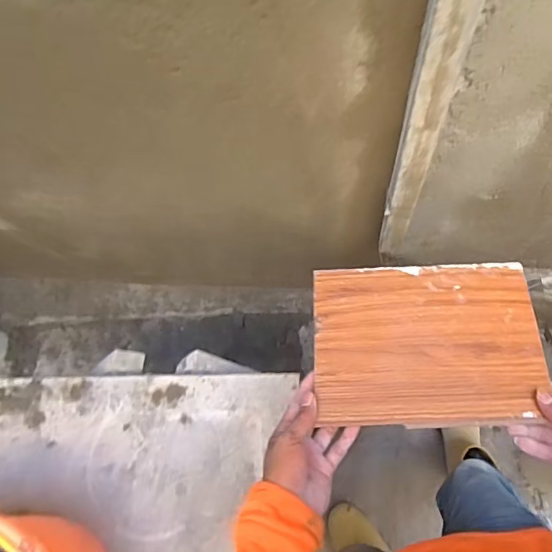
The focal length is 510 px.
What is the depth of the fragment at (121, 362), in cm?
87.7
